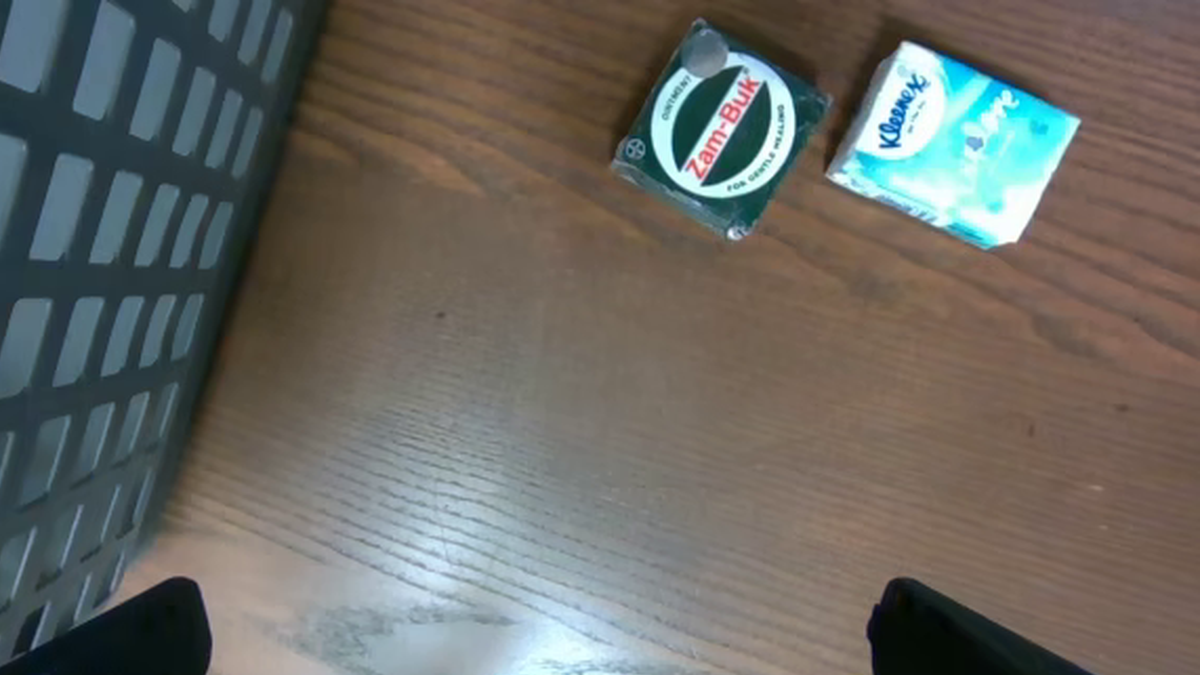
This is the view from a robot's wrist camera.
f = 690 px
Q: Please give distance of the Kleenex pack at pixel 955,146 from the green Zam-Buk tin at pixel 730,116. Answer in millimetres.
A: Roughly 86 mm in a straight line.
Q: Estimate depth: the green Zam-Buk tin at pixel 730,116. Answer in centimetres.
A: It's about 26.3 cm away.
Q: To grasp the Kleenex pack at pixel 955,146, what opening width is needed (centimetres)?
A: I'd say 7.5 cm.
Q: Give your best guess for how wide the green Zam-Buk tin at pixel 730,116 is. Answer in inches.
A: It's about 2.4 in across.
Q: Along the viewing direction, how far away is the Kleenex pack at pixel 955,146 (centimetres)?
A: The Kleenex pack at pixel 955,146 sits about 25.8 cm away.
